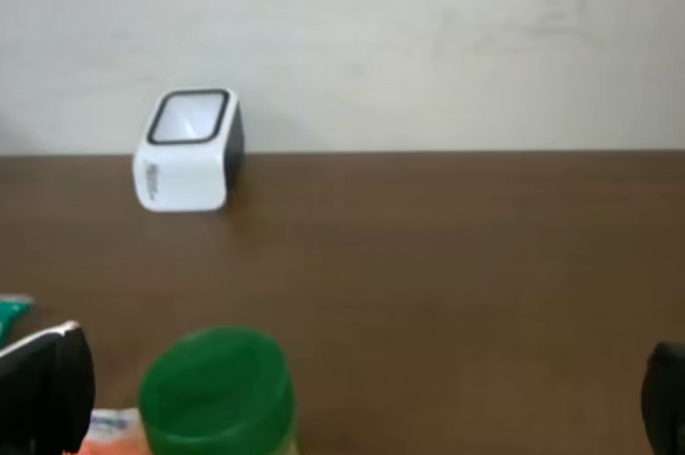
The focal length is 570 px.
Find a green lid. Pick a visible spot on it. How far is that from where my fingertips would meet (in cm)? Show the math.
Where the fingertips would meet: pixel (353, 370), depth: about 9.5 cm
Green lid: pixel (214, 389), depth: about 24.4 cm
Forward = object depth - fingertip depth = 24.4 - 9.5 = 14.9 cm
Right of the fingertips: about -6.0 cm
Down from the fingertips: about 6.4 cm
Distance = sqrt(forward^2 + right^2 + down^2) = sqrt(14.9^2 + (-6.0)^2 + 6.4^2) = 17.3 cm
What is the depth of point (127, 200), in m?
0.592
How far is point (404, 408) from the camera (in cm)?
33.0
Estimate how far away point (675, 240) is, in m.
0.462
